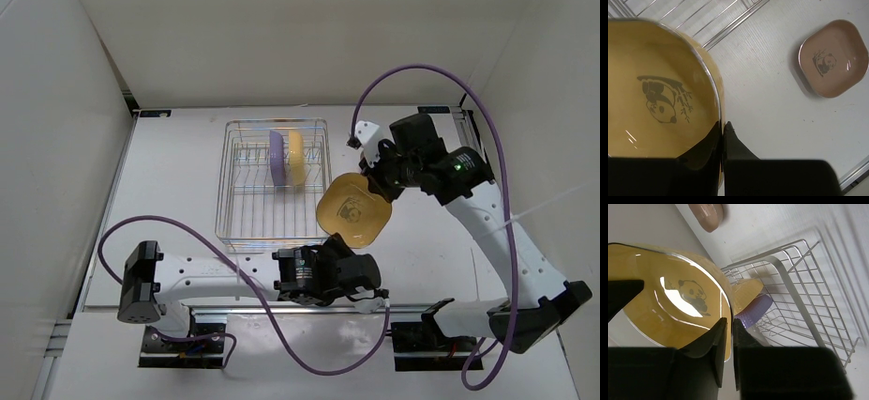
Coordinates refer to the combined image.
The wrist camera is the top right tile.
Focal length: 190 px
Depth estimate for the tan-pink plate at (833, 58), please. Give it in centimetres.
Approx. 43.1 cm.
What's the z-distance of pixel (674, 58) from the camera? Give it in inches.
Approx. 6.4 in.
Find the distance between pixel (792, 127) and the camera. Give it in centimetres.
Approx. 44.1 cm.
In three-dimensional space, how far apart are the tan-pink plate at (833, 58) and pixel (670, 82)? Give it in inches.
Approx. 15.2 in.
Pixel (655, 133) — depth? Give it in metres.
Approx. 0.189 m.
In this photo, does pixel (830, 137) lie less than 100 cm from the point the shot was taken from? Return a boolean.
True
